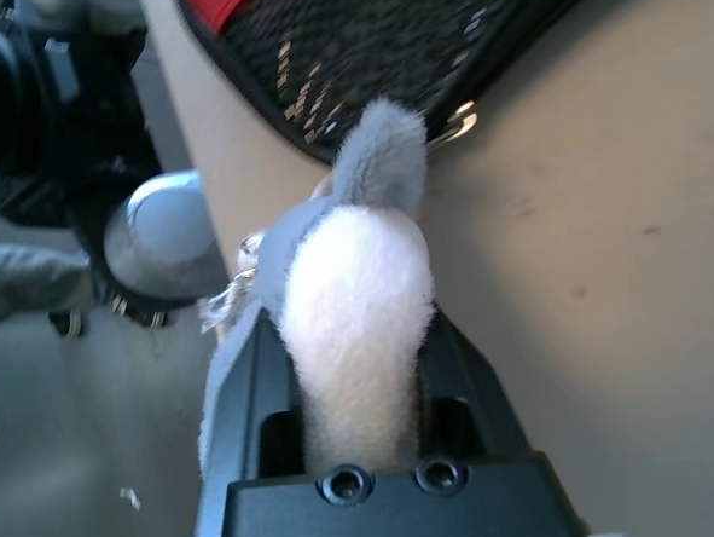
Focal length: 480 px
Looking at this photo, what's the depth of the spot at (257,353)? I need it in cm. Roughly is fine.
Roughly 10 centimeters from the viewpoint.

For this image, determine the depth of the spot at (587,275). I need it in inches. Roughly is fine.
6 inches, roughly.

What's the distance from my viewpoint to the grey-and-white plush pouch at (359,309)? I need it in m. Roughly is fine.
I'd say 0.10 meters.

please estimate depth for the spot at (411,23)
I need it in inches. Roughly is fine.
Close to 6 inches.

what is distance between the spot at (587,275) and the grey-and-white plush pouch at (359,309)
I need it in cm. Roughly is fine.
They're about 9 centimeters apart.

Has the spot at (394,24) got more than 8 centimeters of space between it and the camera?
Yes.

